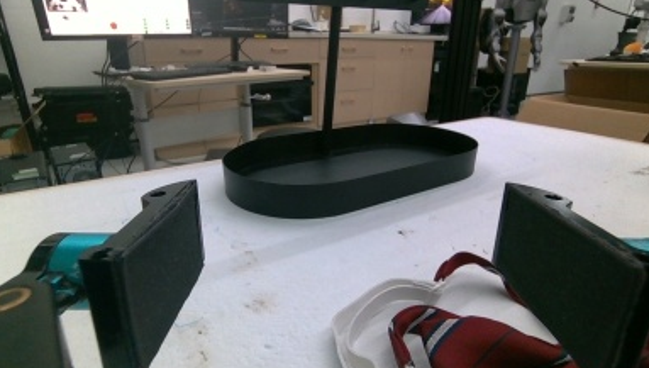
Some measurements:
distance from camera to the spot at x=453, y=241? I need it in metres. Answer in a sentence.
From where the picture was taken, the spot at x=453, y=241 is about 0.274 metres away.
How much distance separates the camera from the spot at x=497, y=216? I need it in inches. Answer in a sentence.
Along the camera's viewing axis, the spot at x=497, y=216 is 12.4 inches out.
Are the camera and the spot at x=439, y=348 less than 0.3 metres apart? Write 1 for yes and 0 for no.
1
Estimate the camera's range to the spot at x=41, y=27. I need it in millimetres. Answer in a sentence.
The distance between the lens and the spot at x=41, y=27 is 1277 millimetres.
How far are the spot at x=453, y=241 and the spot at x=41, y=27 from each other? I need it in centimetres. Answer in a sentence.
The direct distance between the spot at x=453, y=241 and the spot at x=41, y=27 works out to 161.5 centimetres.
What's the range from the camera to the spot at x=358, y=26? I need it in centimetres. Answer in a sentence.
Measured from the camera, the spot at x=358, y=26 is 340.3 centimetres away.
